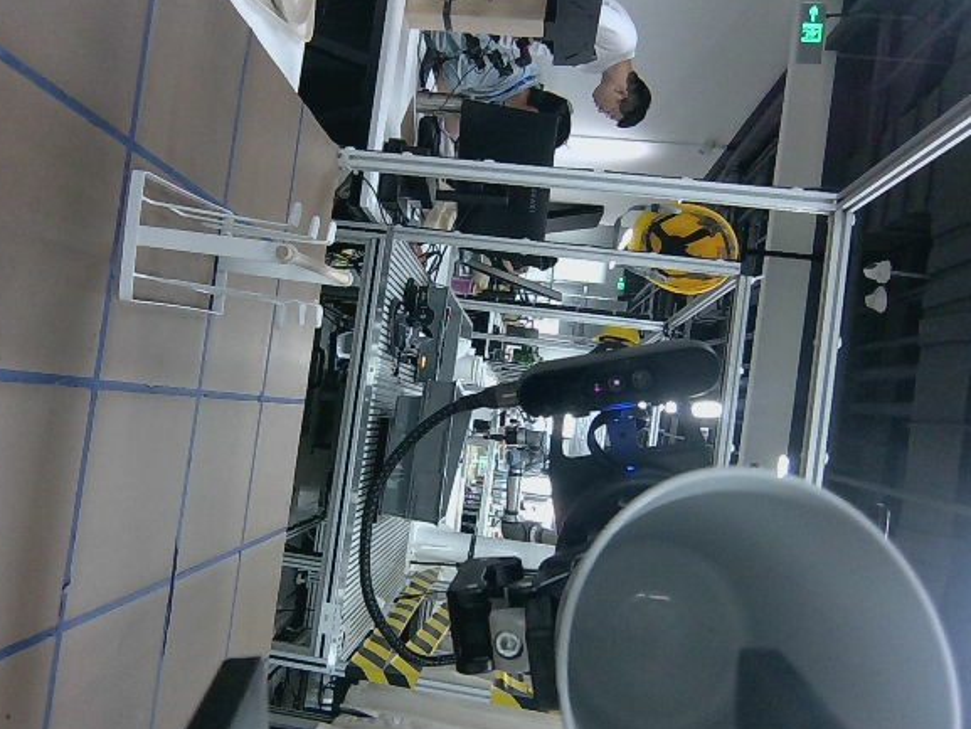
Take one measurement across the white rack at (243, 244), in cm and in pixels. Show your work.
Real size ≈ 21.7 cm
Edges: (123, 234), (327, 265)
Apparent size = √((327 − 123)² + (265 − 234)²) = 206 px
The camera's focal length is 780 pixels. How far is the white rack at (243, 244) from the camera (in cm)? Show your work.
Distance from the camera = focal length × real size / apparent size = 780 × 21.7 / 206 = 82.2 cm
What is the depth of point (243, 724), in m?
0.129
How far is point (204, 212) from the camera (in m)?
0.935
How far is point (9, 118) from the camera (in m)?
0.597
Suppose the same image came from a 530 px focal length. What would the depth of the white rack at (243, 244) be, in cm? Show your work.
Distance from the camera = focal length × real size / apparent size = 530 × 21.7 / 206 = 55.8 cm
